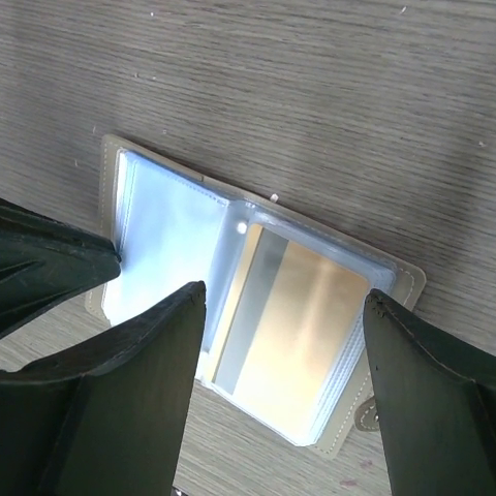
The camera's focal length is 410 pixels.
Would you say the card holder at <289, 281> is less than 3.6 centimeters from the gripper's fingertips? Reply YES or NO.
YES

